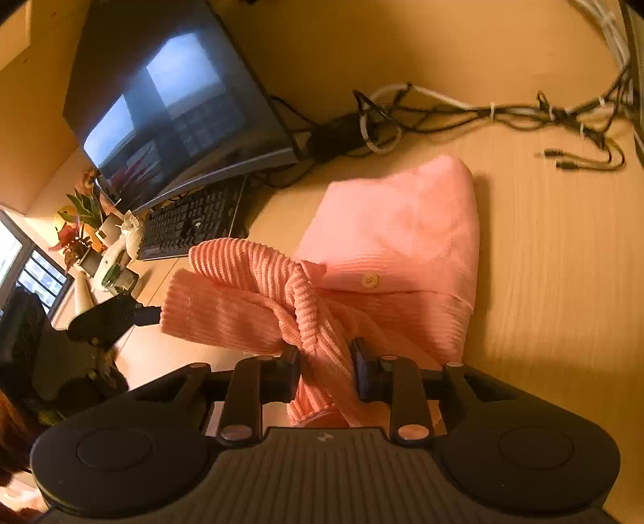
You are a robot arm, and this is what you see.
Input: Depth check: which is nearer the camera, point (131,225) or point (455,107)?
Output: point (455,107)
Input: How far off is point (75,227) from whoever took this picture (millimeters)?
Output: 936
Input: What's the camera's distance to point (168,41) (millimeters)?
Output: 237
Input: Of the two, point (393,479) and point (238,57), which one is farther back?
Output: point (238,57)
